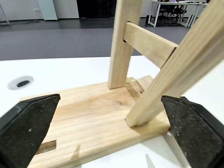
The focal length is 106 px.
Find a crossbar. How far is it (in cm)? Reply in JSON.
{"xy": [148, 42], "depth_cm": 12.6}
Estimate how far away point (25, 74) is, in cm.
30.4
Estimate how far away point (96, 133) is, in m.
0.163
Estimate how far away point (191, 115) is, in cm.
6.4
